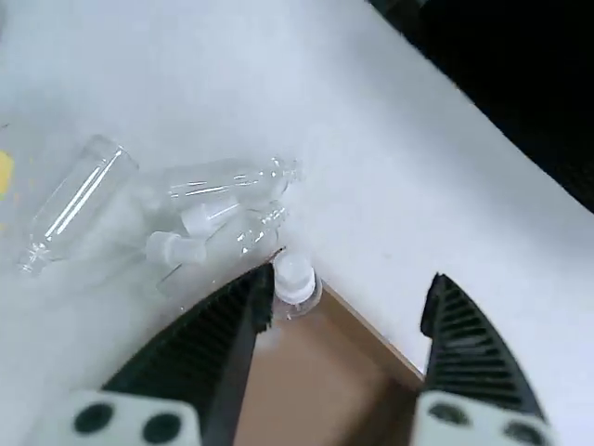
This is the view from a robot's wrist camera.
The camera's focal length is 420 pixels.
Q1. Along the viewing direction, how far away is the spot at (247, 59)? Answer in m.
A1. About 0.406 m.

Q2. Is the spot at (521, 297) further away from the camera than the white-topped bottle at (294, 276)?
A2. Yep.

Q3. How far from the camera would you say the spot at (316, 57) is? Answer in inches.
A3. About 16.4 in.

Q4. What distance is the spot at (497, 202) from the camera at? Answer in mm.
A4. About 392 mm.

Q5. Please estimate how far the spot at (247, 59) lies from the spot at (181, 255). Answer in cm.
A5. About 20.1 cm.

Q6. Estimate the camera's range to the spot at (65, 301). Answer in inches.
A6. About 12.5 in.

